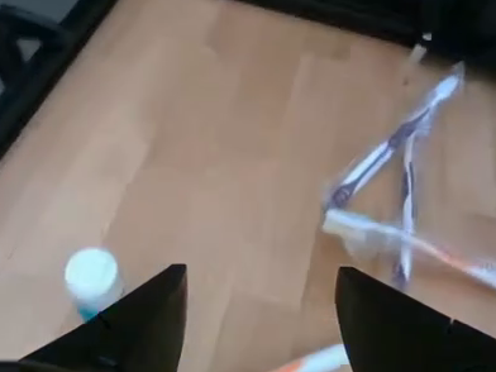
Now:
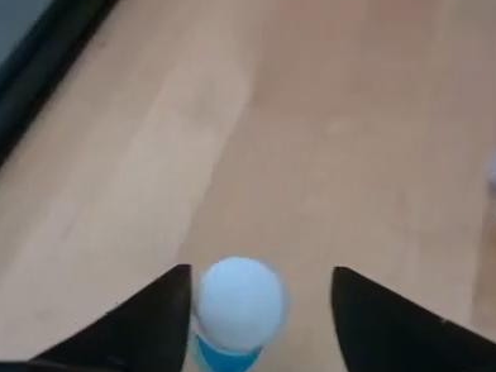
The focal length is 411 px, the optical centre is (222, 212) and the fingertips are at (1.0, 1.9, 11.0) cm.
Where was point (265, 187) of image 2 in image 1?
[155, 220]
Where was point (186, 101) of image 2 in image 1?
[99, 161]
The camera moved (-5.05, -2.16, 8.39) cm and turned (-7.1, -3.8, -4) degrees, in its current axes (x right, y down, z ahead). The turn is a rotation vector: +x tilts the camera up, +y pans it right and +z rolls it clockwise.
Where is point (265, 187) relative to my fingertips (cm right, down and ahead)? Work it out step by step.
Same point in image 1: (155, 220)
Lens distortion: small
Without the rotation = (155, 220) rotated by (7.1, 3.8, 4) degrees = (184, 165)
Shift in x = 184 - 265 = -81 px
Pixels from centre = 184 - 222 = -38 px
Depth = (focal length · move right - pixels from centre · move ahead) / shift = (411 · (-5.05) - (-38) · 8.39) / (-81) = (-2075.55 - (-318.82)) / (-81) = -1756.73 / (-81) = 21.7 cm
Right of the camera = (x - centre x) · depth / focal length = (265 - 222) · 21.7 / 411 = 2.3 cm
Down from the camera = (y - centre y) · depth / focal length = (187 - 212) · 21.7 / 411 = -1.3 cm
Offset = (right, down, depth) - fingertips = (2.3, -1.3, 21.7) - (1.0, 1.9, 11.0) = (1.3, -3.2, 10.7) cm
Between the fingers? no
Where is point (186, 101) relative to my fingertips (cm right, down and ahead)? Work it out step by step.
Same point in image 1: (99, 161)
Lens distortion: small
Without the rotation = (99, 161) rotated by (7.1, 3.8, 4) degrees = (131, 102)
Shift in x = 131 - 186 = -55 px
Pixels from centre = 131 - 222 = -91 px
Depth = (focal length · move right - pixels from centre · move ahead) / shift = (411 · (-5.05) - (-91) · 8.39) / (-55) = (-2075.55 - (-763.49)) / (-55) = -1312.06 / (-55) = 23.9 cm
Right of the camera = (x - centre x) · depth / focal length = (186 - 222) · 23.9 / 411 = -2.1 cm
Down from the camera = (y - centre y) · depth / focal length = (101 - 212) · 23.9 / 411 = -6.5 cm
Offset = (right, down, depth) - fingertips = (-2.1, -6.5, 23.9) - (1.0, 1.9, 11.0) = (-3.1, -8.4, 12.9) cm
Between the fingers? no
